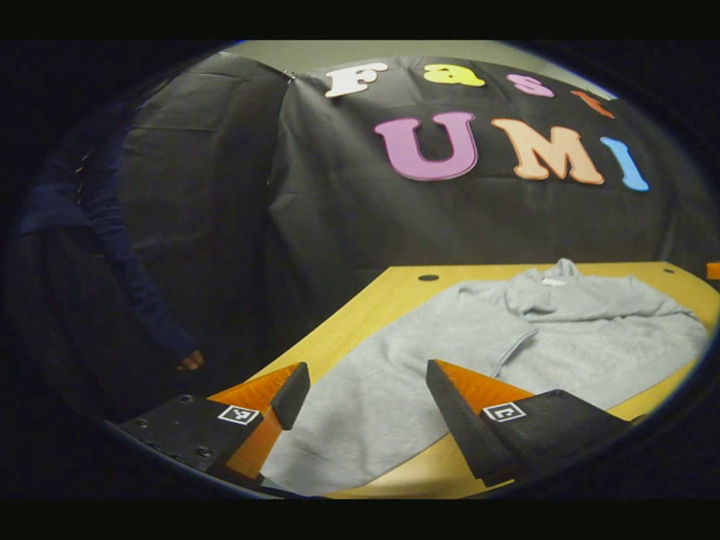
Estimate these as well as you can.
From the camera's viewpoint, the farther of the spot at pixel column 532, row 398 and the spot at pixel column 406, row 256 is the spot at pixel column 406, row 256.
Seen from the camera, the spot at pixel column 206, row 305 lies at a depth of 21 in.
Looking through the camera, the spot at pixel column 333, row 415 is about 8 in away.
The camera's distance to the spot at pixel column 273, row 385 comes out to 4 in.
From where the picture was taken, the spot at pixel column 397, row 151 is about 24 in away.
